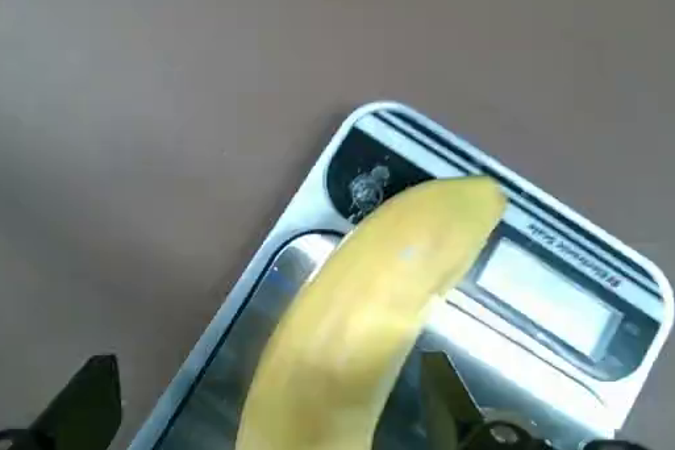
<question>Suppose you trimmed away the right half of the picture. Would most of the scale at (538, 301) remain?</question>
<answer>no</answer>
<question>Hit the scale at (538, 301) from its right side, as seen in the image: would it move toward the picture's middle?</question>
<answer>yes</answer>
